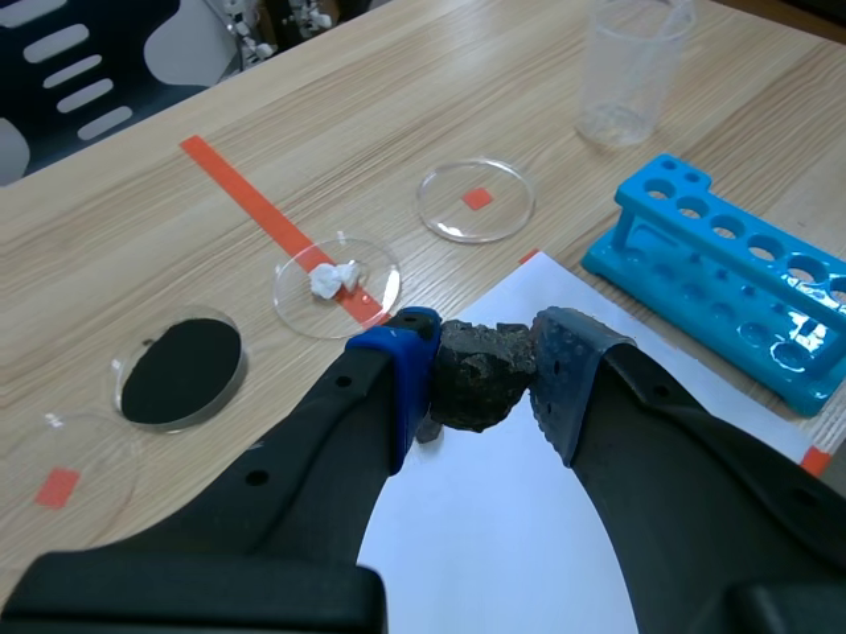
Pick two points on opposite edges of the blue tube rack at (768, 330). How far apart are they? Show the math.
Physical size: about 7.7 cm
Edges: (694, 337), (771, 224)
Size in pixels = sqrt((771 - 694)^2 + (337 - 224)^2) = 137 px
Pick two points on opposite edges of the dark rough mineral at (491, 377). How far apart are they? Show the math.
Physical size: about 2.3 cm
Edges: (434, 372), (530, 381)
Size in pixels = sqrt((530 - 434)^2 + (381 - 372)^2) = 96 px
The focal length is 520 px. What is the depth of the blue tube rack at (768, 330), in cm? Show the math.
Distance from the camera = focal length * physical size / size in pixels = 520 * 7.7 / 137 = 29.2 cm
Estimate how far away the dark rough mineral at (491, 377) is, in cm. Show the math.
Distance from the camera = focal length * physical size / size in pixels = 520 * 2.3 / 96 = 12.5 cm
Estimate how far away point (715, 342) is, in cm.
31.2
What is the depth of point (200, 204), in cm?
42.7
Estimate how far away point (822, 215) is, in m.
0.379
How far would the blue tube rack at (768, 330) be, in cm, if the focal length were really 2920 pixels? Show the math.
Distance from the camera = focal length * physical size / size in pixels = 2920 * 7.7 / 137 = 164.1 cm
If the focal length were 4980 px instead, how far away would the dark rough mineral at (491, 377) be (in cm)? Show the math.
Distance from the camera = focal length * physical size / size in pixels = 4980 * 2.3 / 96 = 119.3 cm
